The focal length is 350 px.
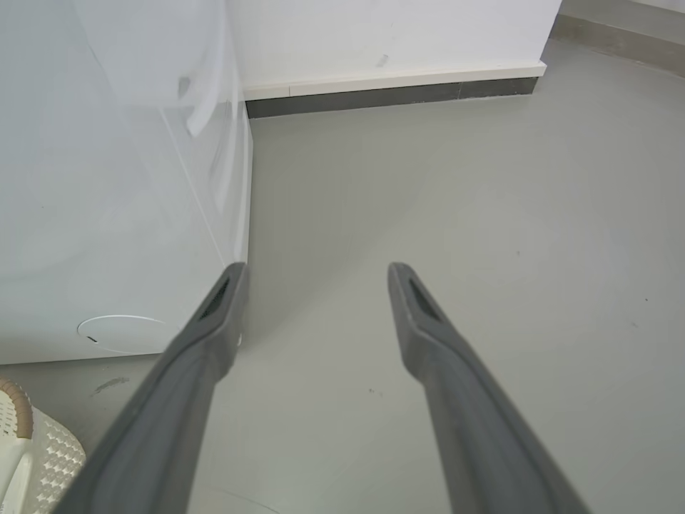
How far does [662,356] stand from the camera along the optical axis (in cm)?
47.9

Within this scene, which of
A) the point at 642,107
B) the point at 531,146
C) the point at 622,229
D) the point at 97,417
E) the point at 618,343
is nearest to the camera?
the point at 97,417

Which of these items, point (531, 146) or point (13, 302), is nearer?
point (13, 302)

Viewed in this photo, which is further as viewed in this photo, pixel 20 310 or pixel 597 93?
pixel 597 93

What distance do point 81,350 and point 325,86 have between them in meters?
0.696

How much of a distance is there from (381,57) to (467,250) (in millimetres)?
472

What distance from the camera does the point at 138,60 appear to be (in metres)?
0.211

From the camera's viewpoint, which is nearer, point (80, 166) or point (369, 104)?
point (80, 166)

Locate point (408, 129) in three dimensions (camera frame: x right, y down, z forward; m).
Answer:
(0.146, -0.285, 0.797)

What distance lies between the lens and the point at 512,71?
2.667ft

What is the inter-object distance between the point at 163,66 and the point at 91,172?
107mm

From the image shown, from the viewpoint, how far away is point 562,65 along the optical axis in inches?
38.32

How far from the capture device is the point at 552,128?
0.794 m

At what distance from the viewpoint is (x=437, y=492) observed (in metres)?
0.384

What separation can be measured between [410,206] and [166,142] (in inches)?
18.67

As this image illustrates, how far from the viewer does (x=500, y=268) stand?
22.26 inches

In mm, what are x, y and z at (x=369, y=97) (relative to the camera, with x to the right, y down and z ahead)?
(62, -377, 832)

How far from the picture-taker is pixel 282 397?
0.442m

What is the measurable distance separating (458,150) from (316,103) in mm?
347

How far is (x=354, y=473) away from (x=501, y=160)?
0.624 m

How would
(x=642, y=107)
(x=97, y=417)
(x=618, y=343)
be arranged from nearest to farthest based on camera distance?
(x=97, y=417), (x=618, y=343), (x=642, y=107)

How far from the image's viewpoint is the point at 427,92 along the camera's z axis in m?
0.840

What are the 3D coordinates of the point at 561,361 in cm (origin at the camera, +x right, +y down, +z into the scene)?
(28.3, 13.5, 47.5)
